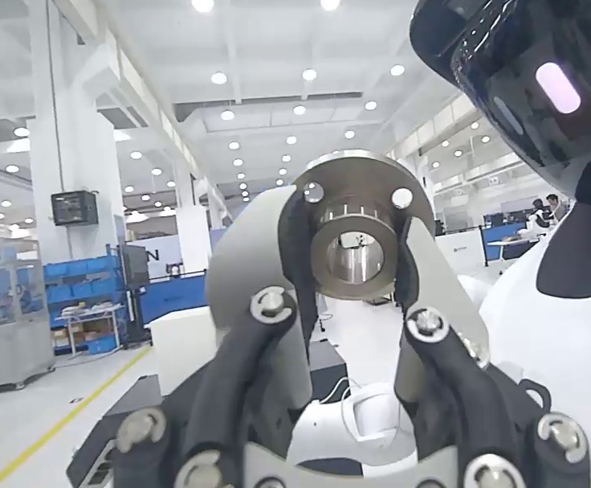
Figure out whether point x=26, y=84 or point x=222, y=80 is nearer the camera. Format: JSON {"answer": "point x=26, y=84"}
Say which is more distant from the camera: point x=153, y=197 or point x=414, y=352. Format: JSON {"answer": "point x=153, y=197"}
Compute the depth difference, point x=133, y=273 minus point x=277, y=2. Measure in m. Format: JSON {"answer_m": 1.24}
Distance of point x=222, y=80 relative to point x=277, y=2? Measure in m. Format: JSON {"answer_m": 2.13}
